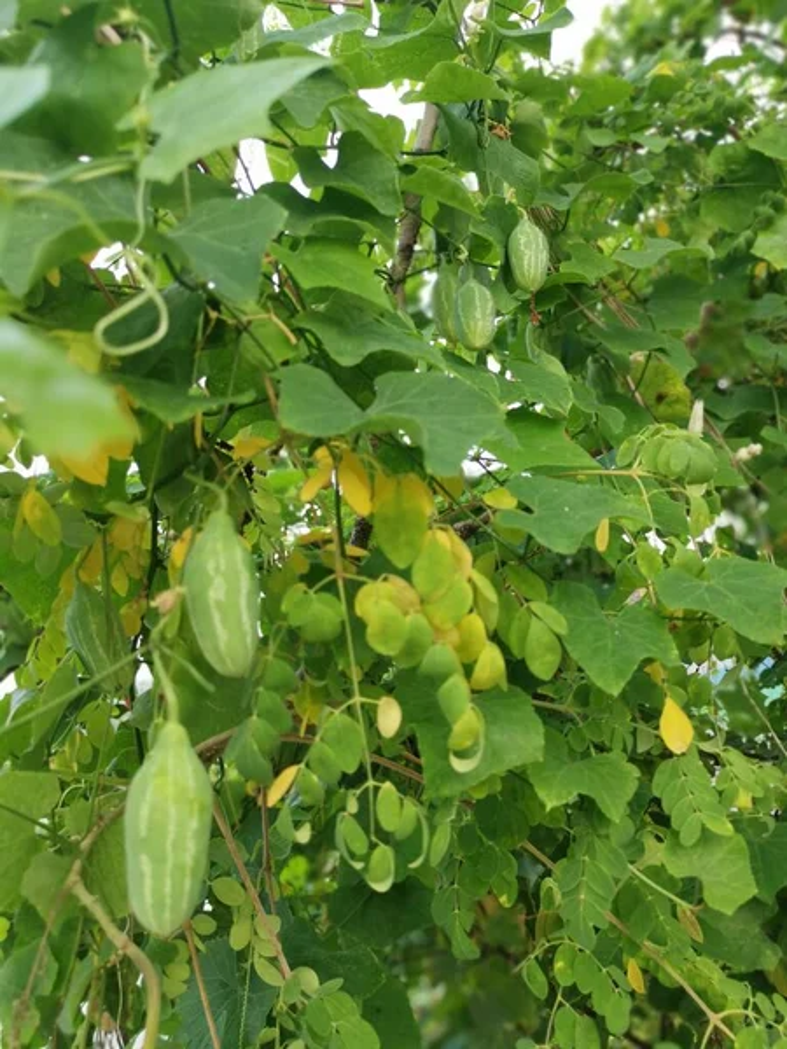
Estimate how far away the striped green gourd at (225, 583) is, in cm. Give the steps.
Edge pixels: (214, 511), (241, 677)
Real size ~ 7.2 cm
Apparent size = sqrt((241 - 214)**2 + (677 - 511)**2) = 168 px
Focal length ~ 1120 px
Depth = focal length * real size / apparent size = 1120 * 7.2 / 168 = 48.0 cm
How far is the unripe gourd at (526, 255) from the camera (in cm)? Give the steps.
Edge pixels: (525, 215), (529, 295)
Real size ~ 5.9 cm
Apparent size = sqrt((529 - 525)**2 + (295 - 215)**2) = 80 px
Depth = focal length * real size / apparent size = 1120 * 5.9 / 80 = 82.6 cm
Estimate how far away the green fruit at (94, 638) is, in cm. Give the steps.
Edge pixels: (78, 584), (115, 690)
Real size ~ 6.9 cm
Apparent size = sqrt((115 - 78)**2 + (690 - 584)**2) = 112 px
Depth = focal length * real size / apparent size = 1120 * 6.9 / 112 = 69.0 cm
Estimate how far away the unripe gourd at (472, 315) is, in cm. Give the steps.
Edge pixels: (475, 280), (474, 351)
Real size ~ 4.8 cm
Apparent size = sqrt((475 - 474)**2 + (351 - 280)**2) = 71 px
Depth = focal length * real size / apparent size = 1120 * 4.8 / 71 = 75.7 cm
